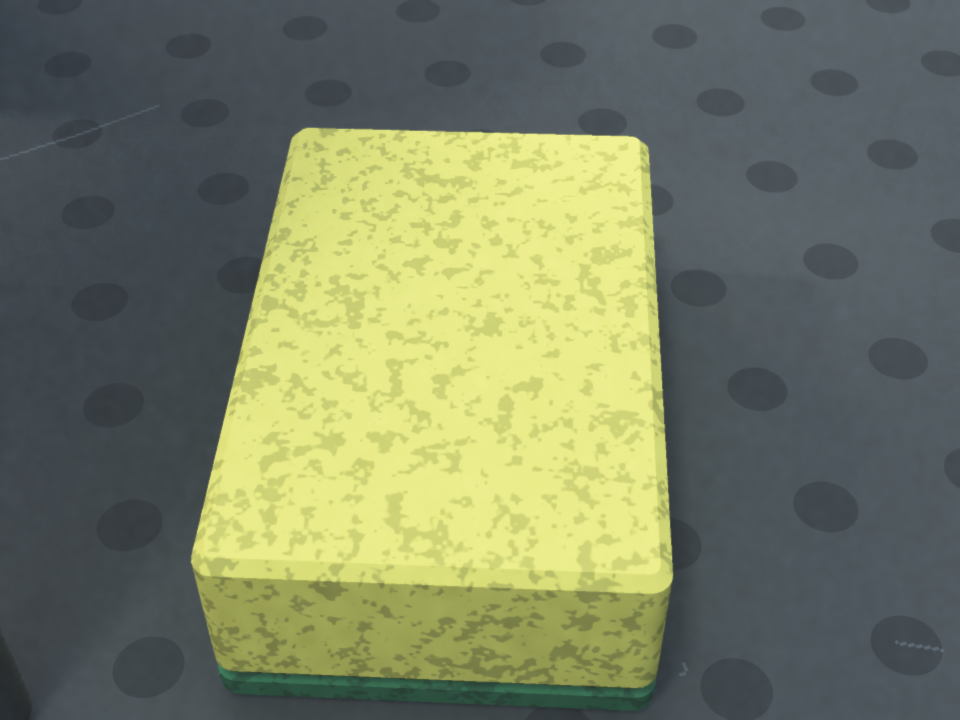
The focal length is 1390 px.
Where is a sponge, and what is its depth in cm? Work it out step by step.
Pixel: (446, 429)
Edges: (227, 406), (663, 425)
Span in pixels = sqrt((663 - 227)**2 + (425 - 406)**2) = 436 px
Real span ~ 7.1 cm
Depth = focal length * real span / span in pixels = 1390 * 7.1 / 436 = 22.6 cm
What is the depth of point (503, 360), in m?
0.23
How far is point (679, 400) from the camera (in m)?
0.28
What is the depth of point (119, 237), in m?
0.31
